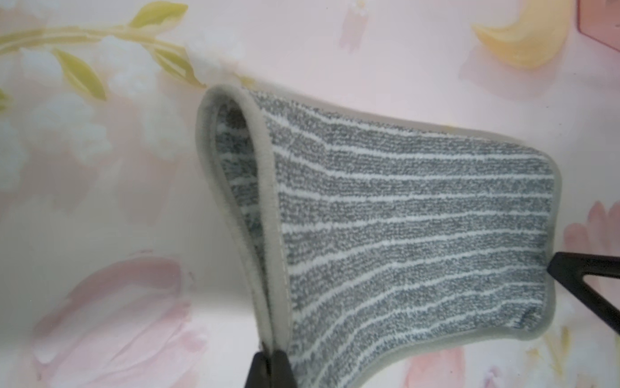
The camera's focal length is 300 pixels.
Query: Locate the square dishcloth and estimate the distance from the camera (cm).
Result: (404, 239), 20 cm
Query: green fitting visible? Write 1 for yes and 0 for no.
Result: 0
